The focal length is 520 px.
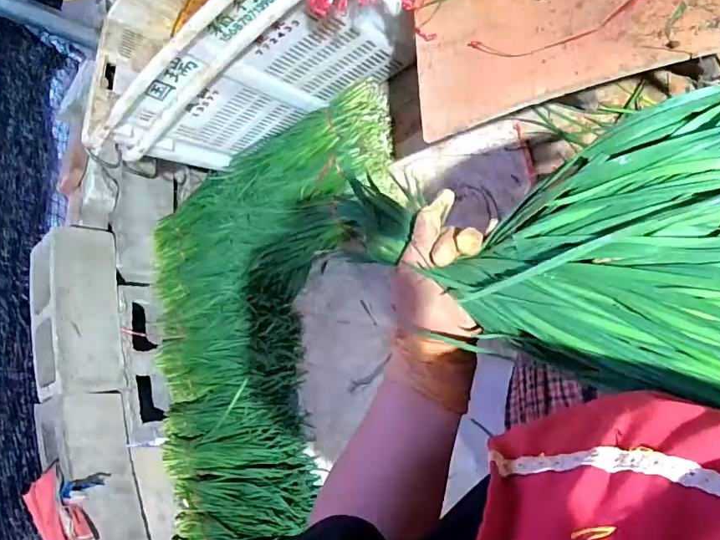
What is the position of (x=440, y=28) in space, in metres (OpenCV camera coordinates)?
(0.089, -0.335, 0.653)

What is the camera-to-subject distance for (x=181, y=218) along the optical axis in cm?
129.9

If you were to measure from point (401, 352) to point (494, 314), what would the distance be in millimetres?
77

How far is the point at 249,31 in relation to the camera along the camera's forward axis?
2.571 feet

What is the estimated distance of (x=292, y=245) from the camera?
103.7 centimetres

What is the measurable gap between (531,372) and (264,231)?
0.81 meters

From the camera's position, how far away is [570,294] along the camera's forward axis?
29.6 centimetres

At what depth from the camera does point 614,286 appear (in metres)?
0.28

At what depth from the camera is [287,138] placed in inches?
41.53

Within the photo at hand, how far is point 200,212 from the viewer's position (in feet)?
4.09

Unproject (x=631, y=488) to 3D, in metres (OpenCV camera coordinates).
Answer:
(0.092, 0.077, 0.149)

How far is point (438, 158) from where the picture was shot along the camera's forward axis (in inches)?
36.09

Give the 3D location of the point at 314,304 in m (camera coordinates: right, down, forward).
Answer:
(-0.094, 0.068, 1.052)

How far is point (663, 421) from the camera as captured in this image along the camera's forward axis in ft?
0.56
